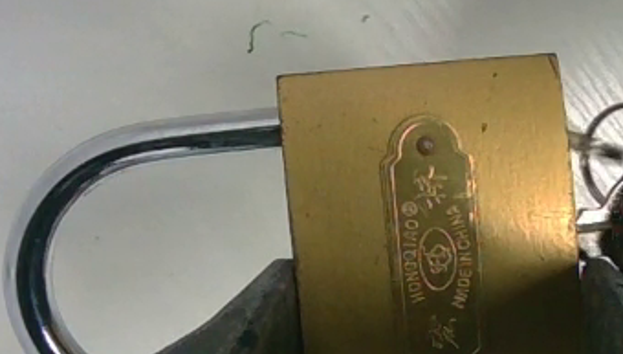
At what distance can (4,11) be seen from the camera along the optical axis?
0.797 feet

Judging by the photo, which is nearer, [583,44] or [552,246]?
[552,246]

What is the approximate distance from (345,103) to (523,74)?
0.104ft

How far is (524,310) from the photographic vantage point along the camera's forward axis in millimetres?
137

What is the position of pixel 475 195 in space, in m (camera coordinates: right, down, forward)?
(0.029, 0.003, 0.136)

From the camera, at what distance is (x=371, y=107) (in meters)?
0.137

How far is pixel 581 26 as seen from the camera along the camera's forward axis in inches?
9.64

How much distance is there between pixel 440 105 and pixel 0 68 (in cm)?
15.6

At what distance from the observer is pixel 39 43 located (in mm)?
245

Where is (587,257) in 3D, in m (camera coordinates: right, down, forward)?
(0.051, 0.015, 0.139)

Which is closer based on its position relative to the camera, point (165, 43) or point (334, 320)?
point (334, 320)

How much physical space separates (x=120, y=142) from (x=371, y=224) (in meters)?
0.131

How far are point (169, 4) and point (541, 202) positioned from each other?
0.145 m

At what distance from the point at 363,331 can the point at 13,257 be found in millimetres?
151

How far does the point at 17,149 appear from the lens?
0.821 feet

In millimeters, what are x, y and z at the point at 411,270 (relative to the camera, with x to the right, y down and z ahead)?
(18, 16, 137)

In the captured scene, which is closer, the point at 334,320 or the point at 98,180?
the point at 334,320

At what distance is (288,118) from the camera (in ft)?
0.450

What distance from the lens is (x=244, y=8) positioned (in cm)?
24.3

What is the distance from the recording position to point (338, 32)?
0.245 meters

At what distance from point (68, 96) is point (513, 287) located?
15.9cm
